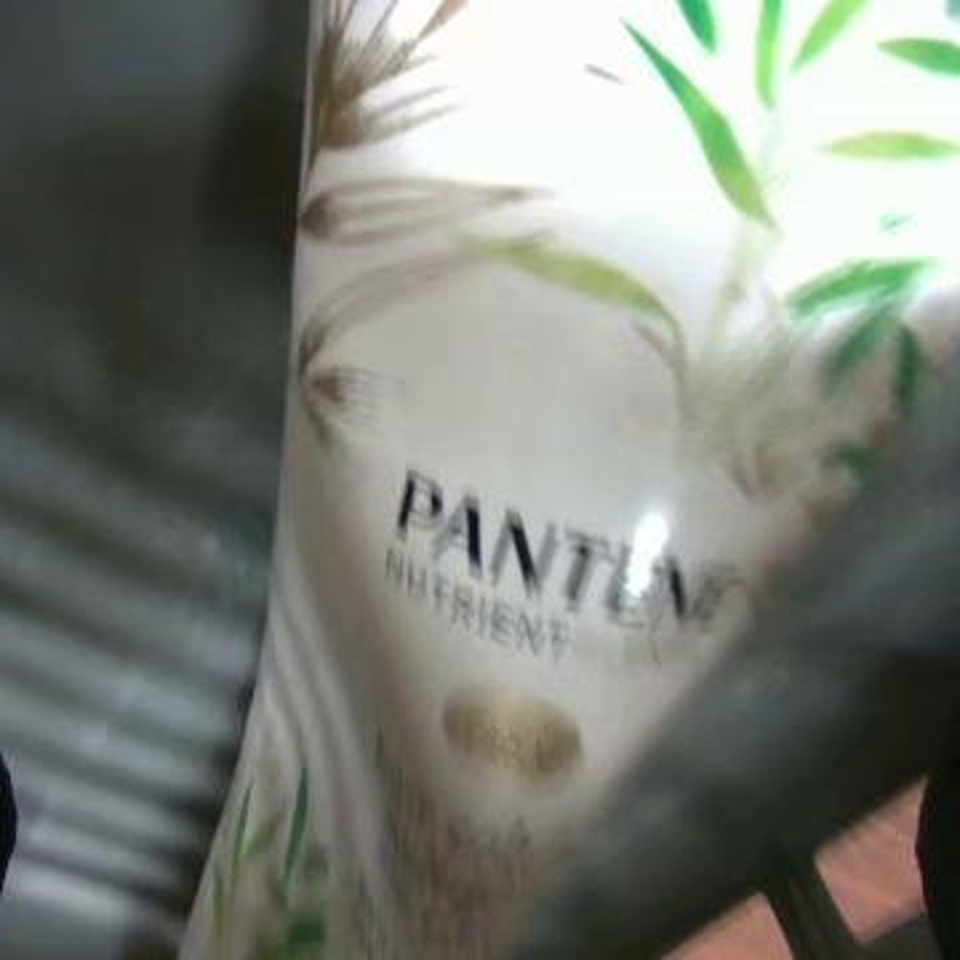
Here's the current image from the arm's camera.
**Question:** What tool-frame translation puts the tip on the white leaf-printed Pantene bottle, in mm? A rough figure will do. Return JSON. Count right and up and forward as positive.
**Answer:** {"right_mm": 18, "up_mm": 62, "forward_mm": -3}

